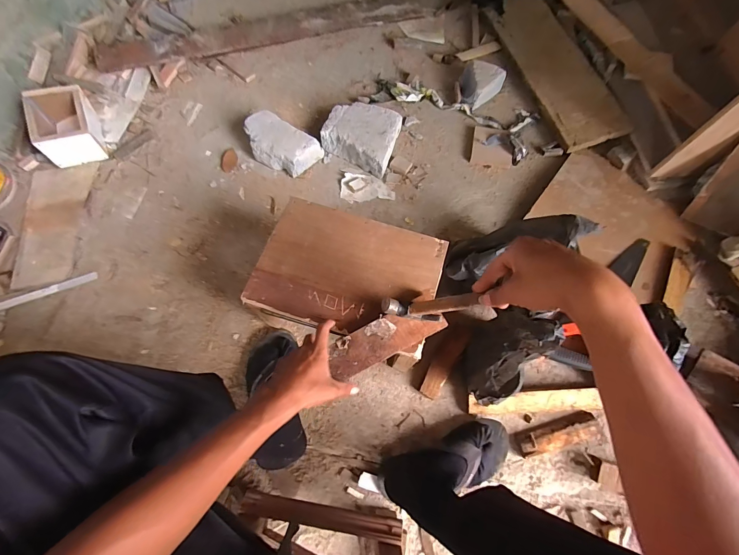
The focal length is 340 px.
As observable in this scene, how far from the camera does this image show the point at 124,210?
2.948 ft

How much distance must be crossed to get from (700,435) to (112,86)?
1487 millimetres

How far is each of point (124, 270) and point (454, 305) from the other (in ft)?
2.674

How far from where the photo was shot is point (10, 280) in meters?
0.825

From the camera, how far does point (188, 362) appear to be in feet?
2.447

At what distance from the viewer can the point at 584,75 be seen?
3.335ft

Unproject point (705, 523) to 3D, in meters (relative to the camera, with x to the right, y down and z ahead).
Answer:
(0.208, 0.153, 0.211)

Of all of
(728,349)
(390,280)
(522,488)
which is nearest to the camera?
(390,280)

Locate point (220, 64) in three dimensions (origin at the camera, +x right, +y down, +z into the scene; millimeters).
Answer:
(-482, -686, 1094)

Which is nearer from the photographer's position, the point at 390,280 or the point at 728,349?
the point at 390,280

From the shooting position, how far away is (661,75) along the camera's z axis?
1.018 m

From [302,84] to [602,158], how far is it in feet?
3.066

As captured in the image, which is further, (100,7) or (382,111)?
(100,7)

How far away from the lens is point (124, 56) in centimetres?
106.8

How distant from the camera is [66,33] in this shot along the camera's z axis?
1052 millimetres

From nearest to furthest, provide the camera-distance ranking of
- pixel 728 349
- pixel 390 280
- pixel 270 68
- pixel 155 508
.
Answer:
1. pixel 155 508
2. pixel 390 280
3. pixel 728 349
4. pixel 270 68

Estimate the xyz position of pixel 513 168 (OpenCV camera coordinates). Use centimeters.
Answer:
(41.2, -31.2, 96.8)

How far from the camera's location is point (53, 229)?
874 mm

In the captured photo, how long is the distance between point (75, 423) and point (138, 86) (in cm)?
112.9

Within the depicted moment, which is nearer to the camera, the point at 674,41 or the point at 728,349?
the point at 728,349

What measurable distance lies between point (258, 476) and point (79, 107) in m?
1.031

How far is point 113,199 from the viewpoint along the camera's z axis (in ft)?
2.996

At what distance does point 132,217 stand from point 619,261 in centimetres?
125.1
